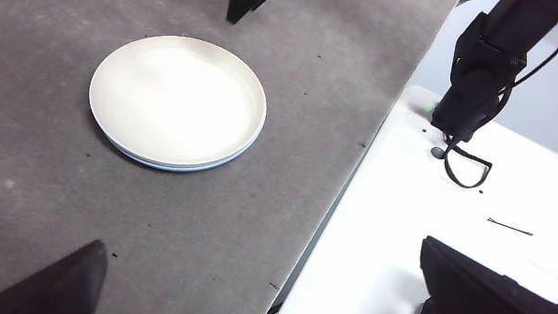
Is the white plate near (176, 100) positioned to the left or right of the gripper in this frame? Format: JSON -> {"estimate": "left"}
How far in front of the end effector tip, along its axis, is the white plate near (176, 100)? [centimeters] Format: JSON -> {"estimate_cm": 41.0}
